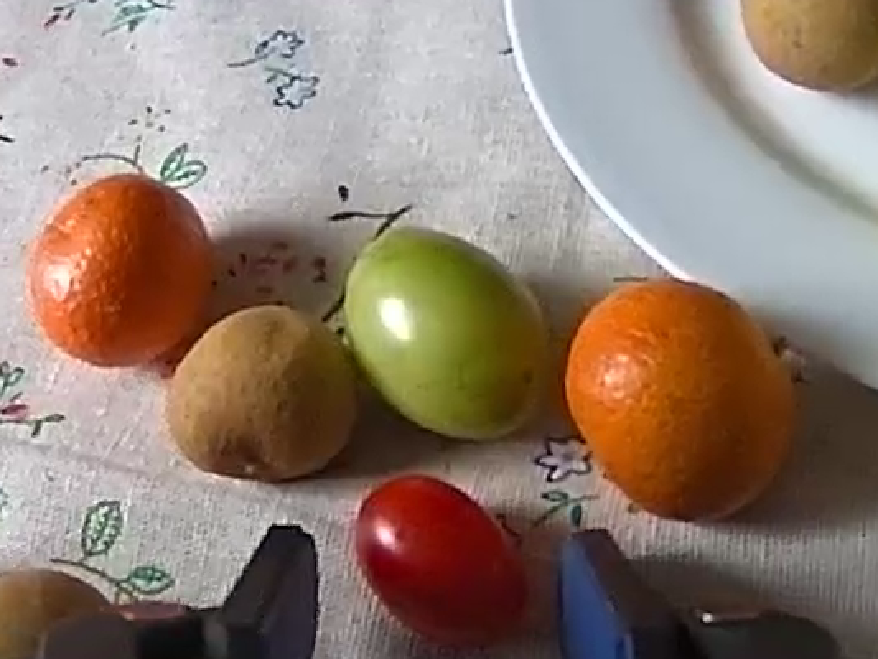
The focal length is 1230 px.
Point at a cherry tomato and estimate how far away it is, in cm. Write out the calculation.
Location: (442, 559)
Opposite edges: (369, 492), (513, 636)
Size in the image = √((513 − 369)² + (636 − 492)²) = 204 px
Real size ≈ 2.8 cm
Depth = focal length × real size / size in the image = 1230 × 2.8 / 204 = 16.9 cm
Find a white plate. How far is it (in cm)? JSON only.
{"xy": [615, 86], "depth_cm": 20.5}
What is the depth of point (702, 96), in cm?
20.4
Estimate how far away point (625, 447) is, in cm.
15.6
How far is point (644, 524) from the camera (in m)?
0.169
